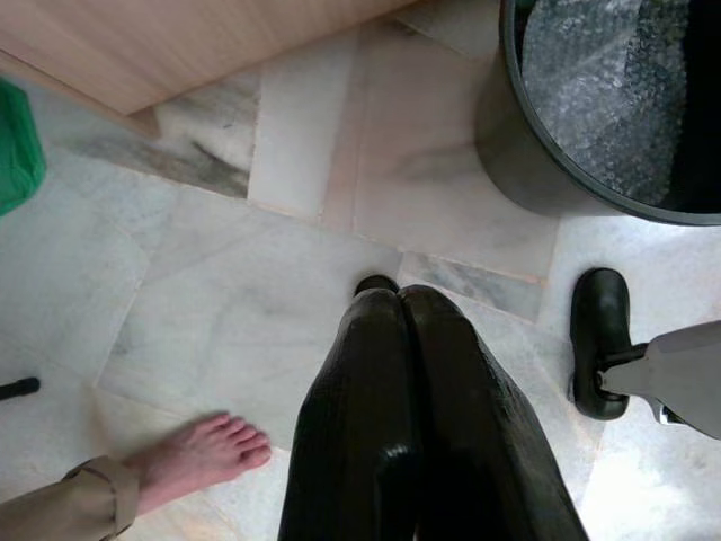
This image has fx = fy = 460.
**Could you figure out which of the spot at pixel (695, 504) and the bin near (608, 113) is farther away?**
spot at pixel (695, 504)

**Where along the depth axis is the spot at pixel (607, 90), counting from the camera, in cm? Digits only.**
51.0

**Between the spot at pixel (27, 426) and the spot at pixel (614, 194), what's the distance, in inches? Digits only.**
31.5

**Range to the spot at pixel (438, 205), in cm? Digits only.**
61.8

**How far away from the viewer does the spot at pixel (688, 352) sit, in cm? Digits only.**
37.7

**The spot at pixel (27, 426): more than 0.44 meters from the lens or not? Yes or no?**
yes

